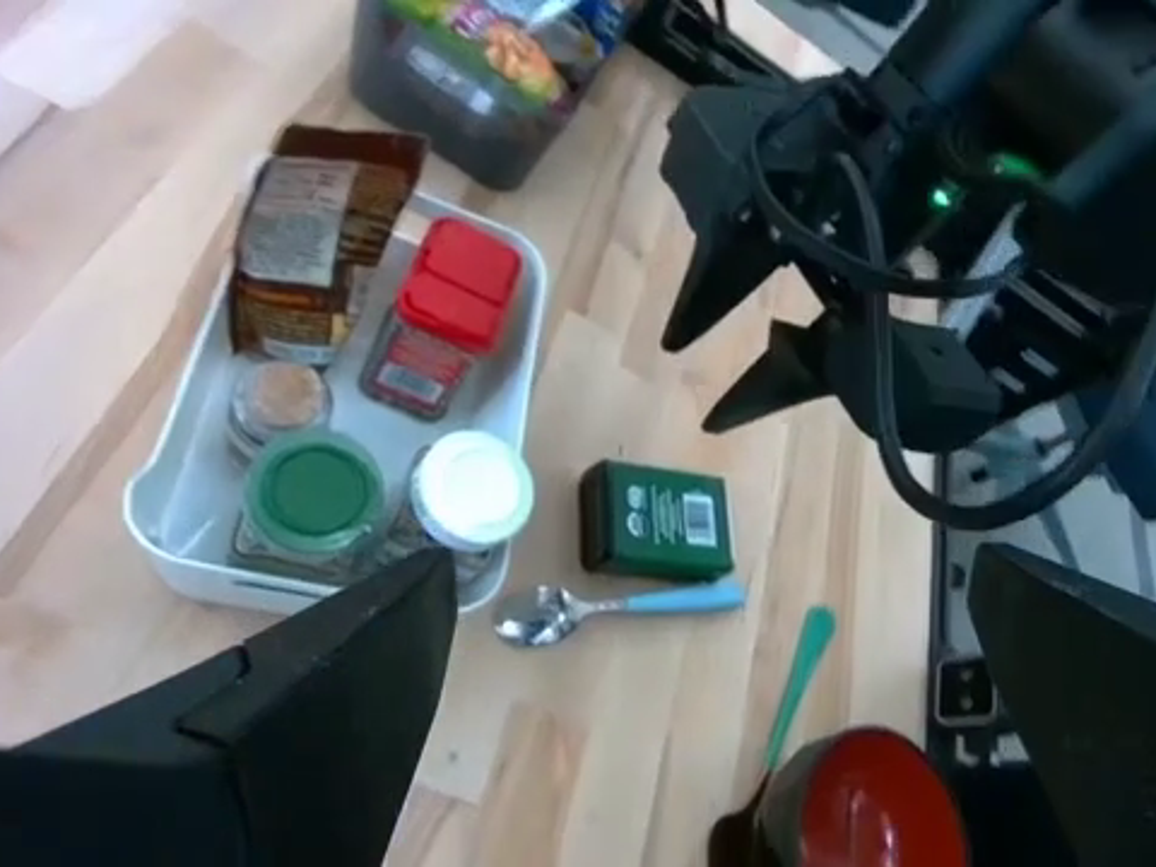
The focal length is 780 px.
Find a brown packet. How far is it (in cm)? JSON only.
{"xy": [335, 181], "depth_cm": 33.3}
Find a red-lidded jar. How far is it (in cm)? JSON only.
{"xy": [441, 328], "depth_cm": 34.1}
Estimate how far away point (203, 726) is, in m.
0.060
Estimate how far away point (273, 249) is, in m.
0.338
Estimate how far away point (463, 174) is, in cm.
49.2
